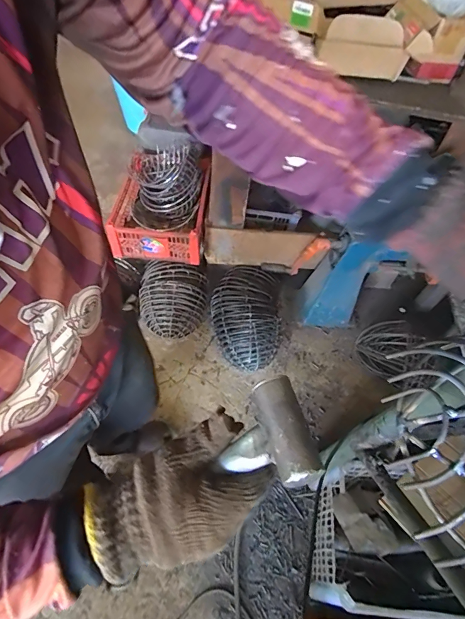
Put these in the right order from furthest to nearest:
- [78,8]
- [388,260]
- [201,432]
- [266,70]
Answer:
1. [388,260]
2. [201,432]
3. [266,70]
4. [78,8]

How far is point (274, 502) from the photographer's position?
110.4 cm

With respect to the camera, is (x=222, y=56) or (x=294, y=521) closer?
(x=222, y=56)

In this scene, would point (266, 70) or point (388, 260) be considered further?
point (388, 260)

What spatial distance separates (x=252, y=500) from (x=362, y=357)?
1.189 metres

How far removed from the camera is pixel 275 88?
26.8 centimetres

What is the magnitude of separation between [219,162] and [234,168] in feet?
0.172

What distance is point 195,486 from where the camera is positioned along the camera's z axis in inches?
11.18

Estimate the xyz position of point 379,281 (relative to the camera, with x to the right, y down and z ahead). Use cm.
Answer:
(61.2, -11.6, 156.7)

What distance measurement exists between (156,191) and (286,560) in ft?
4.122

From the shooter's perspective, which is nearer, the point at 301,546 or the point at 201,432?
the point at 201,432

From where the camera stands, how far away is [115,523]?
27.7 cm

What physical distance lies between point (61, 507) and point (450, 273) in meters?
0.320

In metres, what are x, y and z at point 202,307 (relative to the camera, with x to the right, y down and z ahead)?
(-0.109, -0.006, 1.382)

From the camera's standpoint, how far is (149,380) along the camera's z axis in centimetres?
66.9

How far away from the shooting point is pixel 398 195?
25.3cm

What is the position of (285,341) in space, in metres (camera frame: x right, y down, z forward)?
(0.199, 0.119, 1.414)

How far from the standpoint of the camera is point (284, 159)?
28.9 centimetres

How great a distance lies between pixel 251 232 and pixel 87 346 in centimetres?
111.4

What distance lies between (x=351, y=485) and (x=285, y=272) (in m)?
0.772

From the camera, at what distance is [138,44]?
24.9cm

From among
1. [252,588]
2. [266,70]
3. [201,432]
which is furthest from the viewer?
[252,588]

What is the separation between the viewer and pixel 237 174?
1.195 meters
